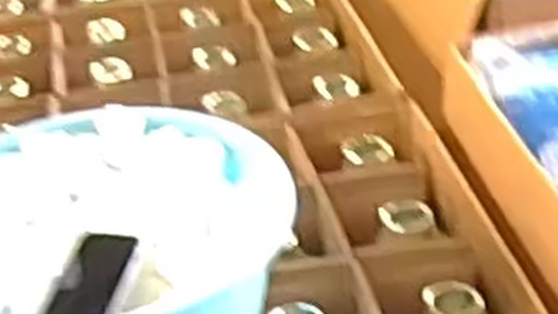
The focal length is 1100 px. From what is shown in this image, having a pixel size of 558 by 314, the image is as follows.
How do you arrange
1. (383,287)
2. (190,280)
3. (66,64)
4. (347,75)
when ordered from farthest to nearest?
(66,64)
(347,75)
(383,287)
(190,280)

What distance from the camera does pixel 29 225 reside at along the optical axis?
40.92 inches

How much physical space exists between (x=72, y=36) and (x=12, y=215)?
0.67 m

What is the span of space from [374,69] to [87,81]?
40.0 centimetres

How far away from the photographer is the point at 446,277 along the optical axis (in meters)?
1.08

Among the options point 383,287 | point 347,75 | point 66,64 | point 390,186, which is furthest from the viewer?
point 66,64

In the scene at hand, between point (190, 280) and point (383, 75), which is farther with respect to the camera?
point (383, 75)

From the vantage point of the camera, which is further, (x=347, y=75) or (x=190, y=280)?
(x=347, y=75)

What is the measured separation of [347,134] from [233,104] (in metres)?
0.18

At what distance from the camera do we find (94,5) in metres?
1.77

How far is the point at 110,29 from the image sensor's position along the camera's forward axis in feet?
5.41

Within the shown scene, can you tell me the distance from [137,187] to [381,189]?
316 mm

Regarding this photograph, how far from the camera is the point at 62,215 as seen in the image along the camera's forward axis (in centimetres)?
104.4

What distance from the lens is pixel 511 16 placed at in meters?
1.44

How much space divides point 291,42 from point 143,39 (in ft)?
0.76

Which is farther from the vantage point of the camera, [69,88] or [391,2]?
[391,2]

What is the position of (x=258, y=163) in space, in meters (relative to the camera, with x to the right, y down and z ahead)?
(-0.020, 0.006, 1.030)

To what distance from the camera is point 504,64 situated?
1215 millimetres

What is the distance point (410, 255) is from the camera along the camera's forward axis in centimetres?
108.7

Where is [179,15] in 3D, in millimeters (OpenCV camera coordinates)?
(-152, -216, 1662)

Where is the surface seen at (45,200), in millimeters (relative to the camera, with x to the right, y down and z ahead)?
(-227, 43, 1053)

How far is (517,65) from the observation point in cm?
120.8

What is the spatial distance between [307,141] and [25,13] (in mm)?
686
